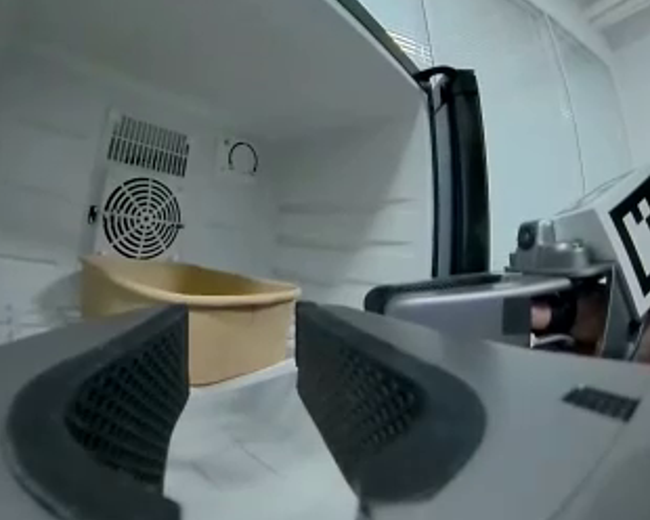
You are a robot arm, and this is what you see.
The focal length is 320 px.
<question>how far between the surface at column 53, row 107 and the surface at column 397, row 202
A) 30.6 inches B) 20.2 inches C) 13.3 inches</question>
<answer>C)</answer>
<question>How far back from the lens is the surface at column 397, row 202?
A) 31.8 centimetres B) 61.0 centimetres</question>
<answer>A)</answer>
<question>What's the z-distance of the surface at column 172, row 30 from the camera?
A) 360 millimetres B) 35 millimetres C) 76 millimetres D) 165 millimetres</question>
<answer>D)</answer>
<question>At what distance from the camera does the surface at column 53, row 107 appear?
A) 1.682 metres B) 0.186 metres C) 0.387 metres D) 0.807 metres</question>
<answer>B)</answer>
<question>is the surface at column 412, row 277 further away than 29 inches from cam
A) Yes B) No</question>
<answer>B)</answer>
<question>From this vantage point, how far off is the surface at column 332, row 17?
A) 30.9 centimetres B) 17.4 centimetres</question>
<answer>B)</answer>
